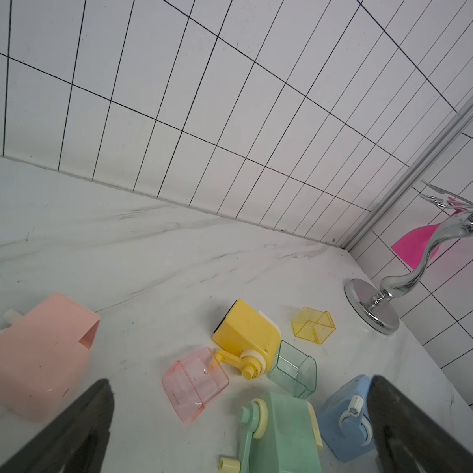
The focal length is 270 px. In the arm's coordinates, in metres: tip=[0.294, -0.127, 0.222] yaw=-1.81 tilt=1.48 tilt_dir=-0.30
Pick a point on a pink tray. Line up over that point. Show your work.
Pink tray: pixel (193, 382)
Where the gripper would land: below the image
Error right in the image ≈ 0.055 m
Error up in the image ≈ 0.105 m
Image right, in the arm's axes = (cos(yaw), sin(yaw)) = (cos(-1.81), sin(-1.81)) = (-0.237, -0.972)
Image up, in the arm's axes = (-sin(yaw), cos(yaw)) = (0.972, -0.237)
Move = error right × image right + error up × image up = 0.055 × (-0.237, -0.972) + 0.105 × (0.972, -0.237) = (0.089, -0.078) m
New position = tip + move = (0.294, -0.127) + (0.089, -0.078) = (0.383, -0.205) m
Length of the move = √(0.089² + (-0.078)²) = 0.118 m
Already lined up (within 0.02 m)? 0.118 ≥ 0.02, so no
